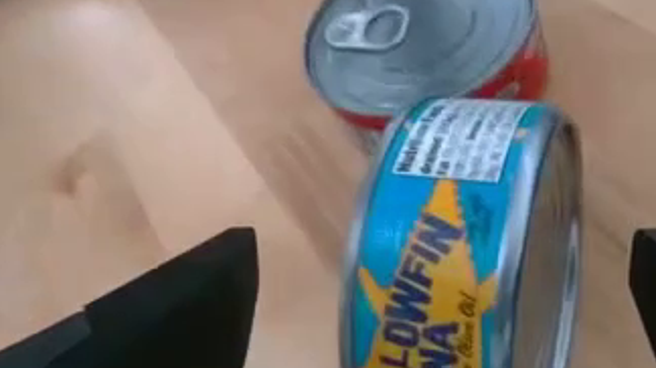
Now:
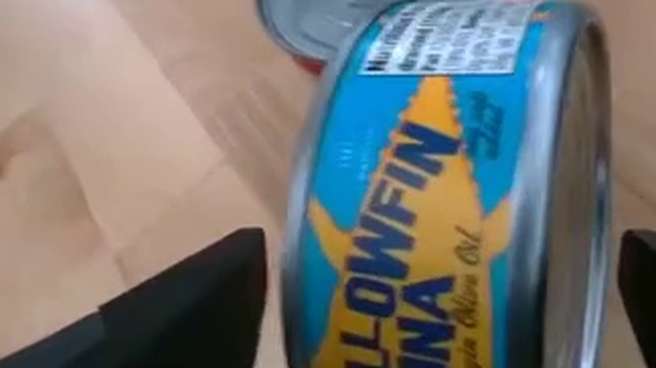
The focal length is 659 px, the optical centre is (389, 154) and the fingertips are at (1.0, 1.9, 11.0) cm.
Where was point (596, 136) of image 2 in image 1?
[569, 202]
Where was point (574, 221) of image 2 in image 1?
[545, 284]
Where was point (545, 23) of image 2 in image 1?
[523, 140]
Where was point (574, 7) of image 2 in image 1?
[549, 116]
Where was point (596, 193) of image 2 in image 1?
[567, 254]
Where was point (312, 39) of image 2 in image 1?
[350, 96]
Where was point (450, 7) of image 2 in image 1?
[458, 113]
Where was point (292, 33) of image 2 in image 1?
[334, 90]
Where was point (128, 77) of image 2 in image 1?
[183, 113]
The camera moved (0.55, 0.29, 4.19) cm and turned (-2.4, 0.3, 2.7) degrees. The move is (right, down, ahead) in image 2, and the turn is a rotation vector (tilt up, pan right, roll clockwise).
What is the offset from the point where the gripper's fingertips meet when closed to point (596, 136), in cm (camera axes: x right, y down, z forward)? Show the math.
Same point in image 1: (569, 202)
Lens distortion: small
Without the rotation = (569, 202) rotated by (2.4, -0.3, -2.7) degrees = (566, 166)
Shift in x = 566 - 596 = -30 px
Pixels from centre = 566 - 389 = 177 px
Depth = (focal length * move right - pixels from centre * move ahead) / shift = (659 * 0.55 - 177 * 4.19) / (-30) = (362.45 - 741.63) / (-30) = -379.18 / (-30) = 12.6 cm
Right of the camera = (x - centre x) * depth / focal length = (596 - 389) * 12.6 / 659 = 4.0 cm
Down from the camera = (y - centre y) * depth / focal length = (136 - 154) * 12.6 / 659 = -0.3 cm
From the fingertips = (right, down, depth) - fingertips = (4.0, -0.3, 12.6) - (1.0, 1.9, 11.0) = (3.0, -2.2, 1.6) cm
Would closing now pinch that exact spot? no
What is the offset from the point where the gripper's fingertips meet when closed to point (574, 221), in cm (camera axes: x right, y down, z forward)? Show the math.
Same point in image 1: (545, 284)
Lens distortion: small
Without the rotation = (545, 284) rotated by (2.4, -0.3, -2.7) degrees = (546, 248)
Shift in x = 546 - 574 = -28 px
Pixels from centre = 546 - 389 = 157 px
Depth = (focal length * move right - pixels from centre * move ahead) / shift = (659 * 0.55 - 157 * 4.19) / (-28) = (362.45 - 657.83) / (-28) = -295.38 / (-28) = 10.5 cm
Right of the camera = (x - centre x) * depth / focal length = (574 - 389) * 10.5 / 659 = 2.9 cm
Down from the camera = (y - centre y) * depth / focal length = (221 - 154) * 10.5 / 659 = 1.1 cm
From the fingertips = (right, down, depth) - fingertips = (2.9, 1.1, 10.5) - (1.0, 1.9, 11.0) = (1.9, -0.8, -0.5) cm
Would closing now pinch that exact spot? yes
